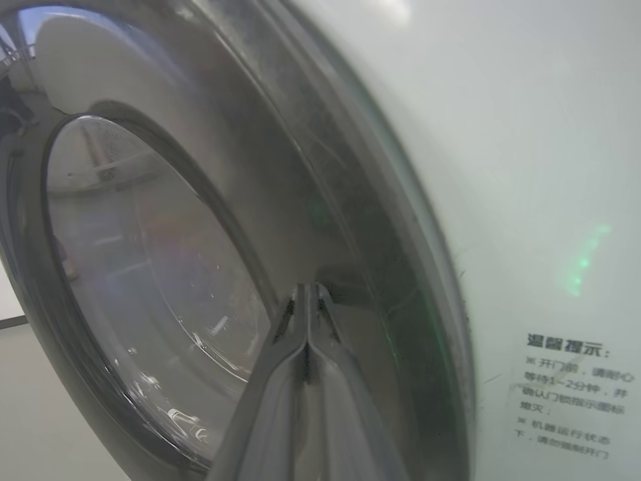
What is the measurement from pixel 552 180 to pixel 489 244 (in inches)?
0.83

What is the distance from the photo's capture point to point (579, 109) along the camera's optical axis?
78mm

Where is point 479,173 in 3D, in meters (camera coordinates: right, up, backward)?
(0.041, 0.017, -0.087)

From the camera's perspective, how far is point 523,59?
0.262 feet

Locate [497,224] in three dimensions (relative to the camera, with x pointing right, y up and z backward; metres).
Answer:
(0.047, 0.004, -0.090)

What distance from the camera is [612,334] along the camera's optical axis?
85 mm

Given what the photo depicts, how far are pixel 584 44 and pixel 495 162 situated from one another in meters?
0.030

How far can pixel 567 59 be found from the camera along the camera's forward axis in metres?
0.076

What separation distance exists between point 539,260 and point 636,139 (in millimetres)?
34

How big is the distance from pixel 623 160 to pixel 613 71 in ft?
0.065

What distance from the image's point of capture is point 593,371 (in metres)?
0.090

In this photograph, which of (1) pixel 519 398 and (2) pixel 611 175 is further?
(1) pixel 519 398

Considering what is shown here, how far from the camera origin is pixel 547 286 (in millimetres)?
89

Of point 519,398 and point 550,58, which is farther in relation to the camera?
point 519,398

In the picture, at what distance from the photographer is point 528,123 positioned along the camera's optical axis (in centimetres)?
8.3

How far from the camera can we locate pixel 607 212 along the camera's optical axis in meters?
0.079

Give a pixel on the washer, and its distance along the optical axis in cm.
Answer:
(571, 168), 8.2 cm
